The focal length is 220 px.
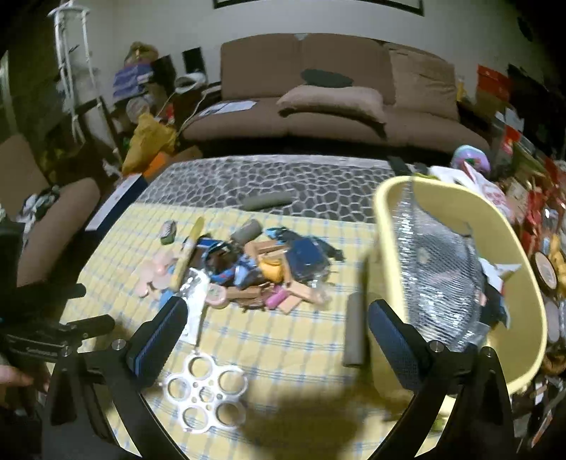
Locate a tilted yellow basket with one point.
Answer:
[524, 301]

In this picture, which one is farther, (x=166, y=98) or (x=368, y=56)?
(x=166, y=98)

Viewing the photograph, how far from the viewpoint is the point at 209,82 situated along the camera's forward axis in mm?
1442

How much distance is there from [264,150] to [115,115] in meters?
1.43

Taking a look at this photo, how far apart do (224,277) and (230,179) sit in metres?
0.32

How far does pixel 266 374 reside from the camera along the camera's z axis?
223 millimetres

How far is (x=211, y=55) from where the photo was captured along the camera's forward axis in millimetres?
1278

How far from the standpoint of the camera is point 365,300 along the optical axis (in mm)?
264

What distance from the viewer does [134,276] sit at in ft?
1.10

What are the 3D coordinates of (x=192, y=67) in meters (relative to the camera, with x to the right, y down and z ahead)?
(-0.709, -1.310, 1.290)

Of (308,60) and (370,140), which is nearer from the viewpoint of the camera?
(370,140)

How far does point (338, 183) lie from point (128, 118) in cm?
174.2

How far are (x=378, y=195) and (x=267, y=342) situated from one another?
221mm

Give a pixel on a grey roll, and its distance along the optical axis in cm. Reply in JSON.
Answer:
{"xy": [354, 329], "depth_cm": 23.8}

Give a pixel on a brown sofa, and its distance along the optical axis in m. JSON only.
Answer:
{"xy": [339, 126], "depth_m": 0.908}

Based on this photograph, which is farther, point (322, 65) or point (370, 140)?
point (322, 65)

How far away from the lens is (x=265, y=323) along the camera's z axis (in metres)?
0.28

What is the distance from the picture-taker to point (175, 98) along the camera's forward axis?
1.02 meters

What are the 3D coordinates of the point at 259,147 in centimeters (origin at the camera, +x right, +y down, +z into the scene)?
(-12.1, -42.9, 108.4)

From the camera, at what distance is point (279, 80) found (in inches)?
49.80
